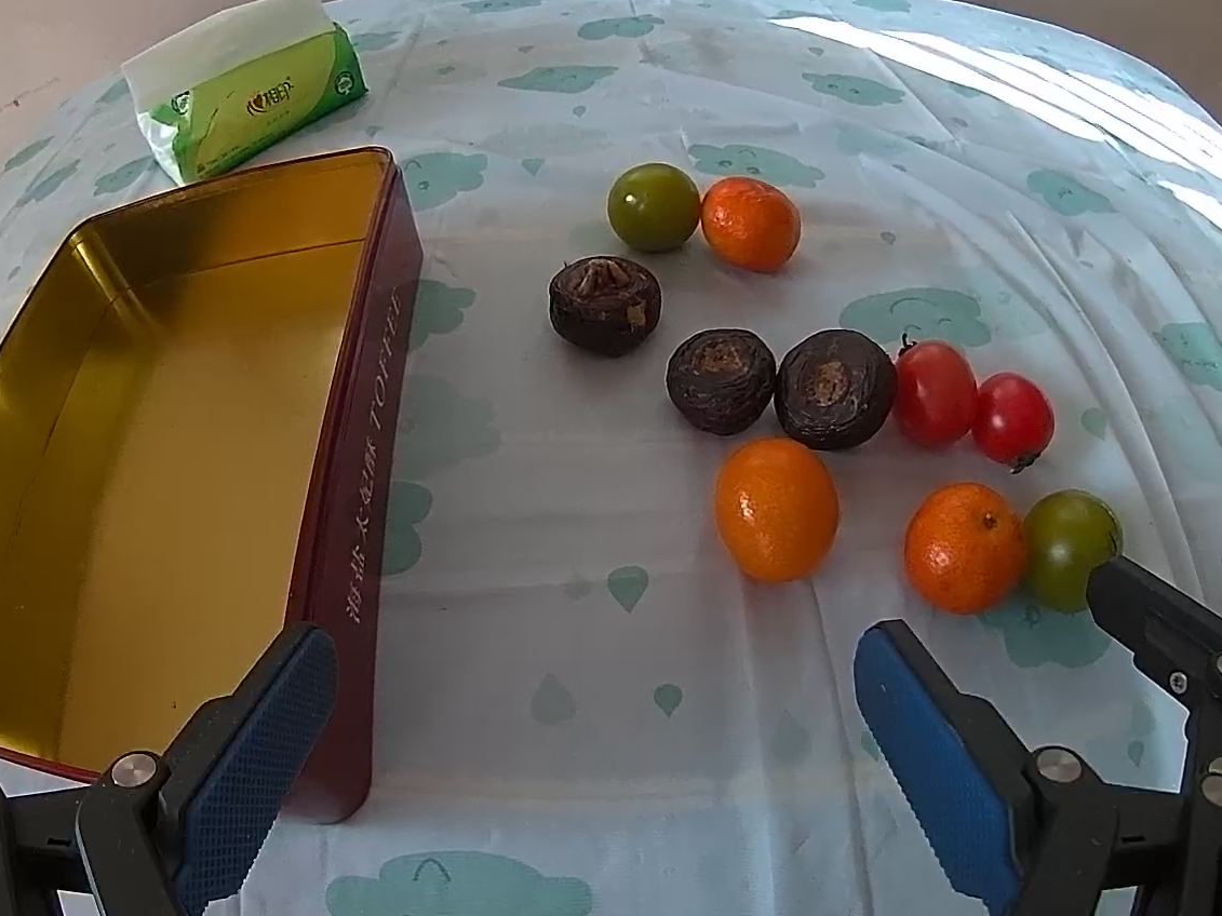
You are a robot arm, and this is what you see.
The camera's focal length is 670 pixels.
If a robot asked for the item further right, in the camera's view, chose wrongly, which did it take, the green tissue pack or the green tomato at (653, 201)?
the green tissue pack
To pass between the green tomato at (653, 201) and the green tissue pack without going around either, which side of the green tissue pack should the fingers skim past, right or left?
right
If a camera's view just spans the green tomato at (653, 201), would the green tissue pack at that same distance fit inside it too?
no
